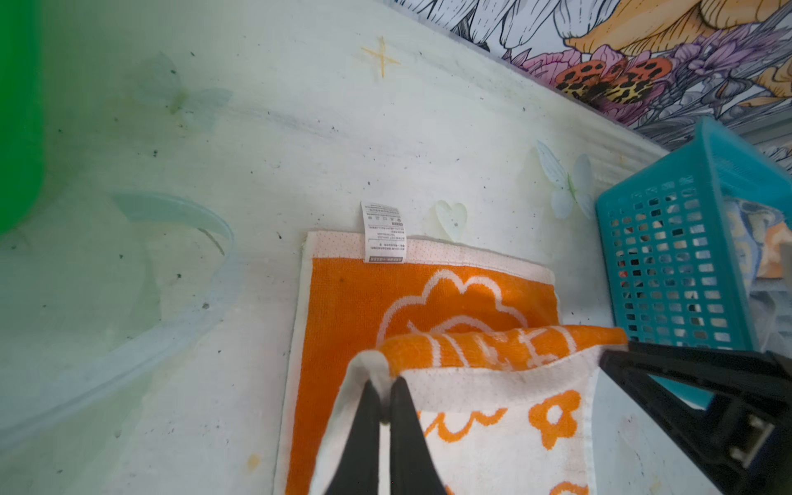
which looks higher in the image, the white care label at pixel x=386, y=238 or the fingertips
the white care label at pixel x=386, y=238
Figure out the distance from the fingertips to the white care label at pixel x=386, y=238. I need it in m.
0.117 meters
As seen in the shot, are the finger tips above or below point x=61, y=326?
below
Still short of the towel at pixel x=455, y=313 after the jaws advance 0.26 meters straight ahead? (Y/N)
N
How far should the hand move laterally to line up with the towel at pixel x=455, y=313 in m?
0.055 meters to the right
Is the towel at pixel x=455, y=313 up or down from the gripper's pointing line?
down
